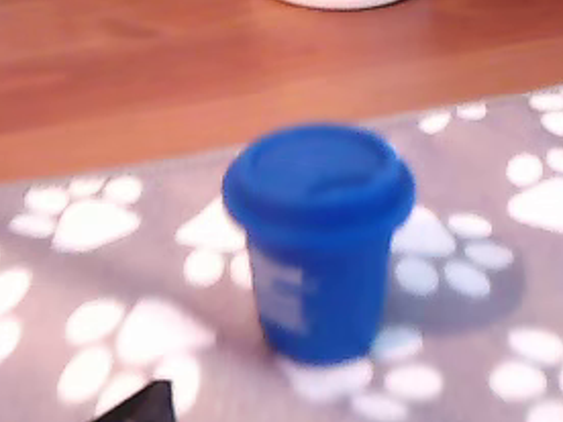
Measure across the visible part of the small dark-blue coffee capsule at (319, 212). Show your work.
Real span ≈ 4.7 cm
Edges: (319, 125), (319, 365)
Span in the image = 365 - 125 = 240 px
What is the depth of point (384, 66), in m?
0.295
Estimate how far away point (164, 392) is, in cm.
12.8
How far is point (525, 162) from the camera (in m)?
0.240
